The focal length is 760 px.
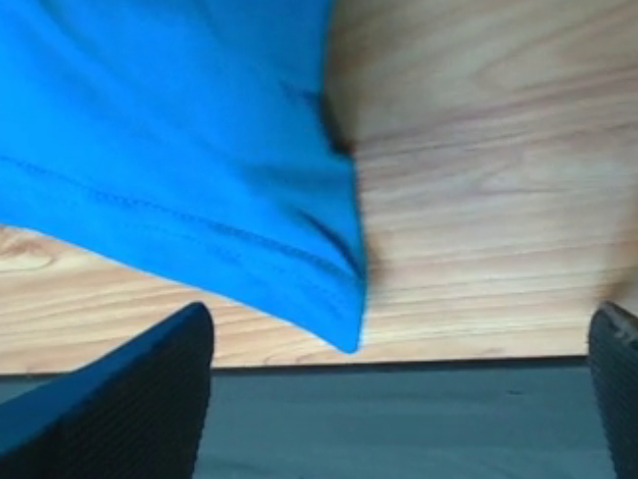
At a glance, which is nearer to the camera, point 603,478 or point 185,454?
point 185,454

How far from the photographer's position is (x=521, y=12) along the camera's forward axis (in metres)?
0.10

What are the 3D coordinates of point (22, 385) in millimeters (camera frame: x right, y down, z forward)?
(-109, 54, 298)

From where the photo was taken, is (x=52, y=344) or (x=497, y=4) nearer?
(x=497, y=4)

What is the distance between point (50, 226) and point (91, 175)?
26 millimetres

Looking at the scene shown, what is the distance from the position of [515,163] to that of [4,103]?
0.10 m

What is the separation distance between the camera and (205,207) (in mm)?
160

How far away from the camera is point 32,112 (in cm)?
15.6

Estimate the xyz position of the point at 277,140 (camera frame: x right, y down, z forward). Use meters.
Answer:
(-0.007, -0.017, 0.134)

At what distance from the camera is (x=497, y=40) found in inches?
4.21

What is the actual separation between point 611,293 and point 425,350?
5.3cm

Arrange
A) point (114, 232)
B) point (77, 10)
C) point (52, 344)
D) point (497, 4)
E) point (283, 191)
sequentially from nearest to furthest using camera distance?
point (497, 4), point (77, 10), point (283, 191), point (114, 232), point (52, 344)

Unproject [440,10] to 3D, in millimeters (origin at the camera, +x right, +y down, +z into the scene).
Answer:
(17, -33, 107)

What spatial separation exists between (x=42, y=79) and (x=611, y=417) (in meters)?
0.12

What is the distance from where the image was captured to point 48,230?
0.19m

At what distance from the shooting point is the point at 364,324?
18.1 cm

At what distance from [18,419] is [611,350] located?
0.303ft

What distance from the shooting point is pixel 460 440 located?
20.8cm

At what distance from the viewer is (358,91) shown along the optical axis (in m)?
0.12

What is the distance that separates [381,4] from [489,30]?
0.053 feet

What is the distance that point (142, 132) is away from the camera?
0.482ft

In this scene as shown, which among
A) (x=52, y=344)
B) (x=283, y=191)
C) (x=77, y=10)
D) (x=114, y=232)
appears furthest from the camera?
(x=52, y=344)

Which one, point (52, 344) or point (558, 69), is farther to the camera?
point (52, 344)
